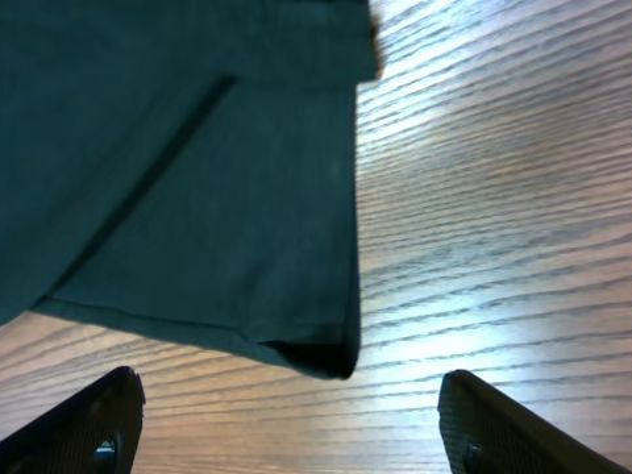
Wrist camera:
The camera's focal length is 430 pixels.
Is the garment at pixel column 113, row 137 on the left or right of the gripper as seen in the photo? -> left
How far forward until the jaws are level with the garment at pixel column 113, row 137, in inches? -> 5.4
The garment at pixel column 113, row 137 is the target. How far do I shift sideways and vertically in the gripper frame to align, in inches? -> 3.4 to the left, then 1.1 up
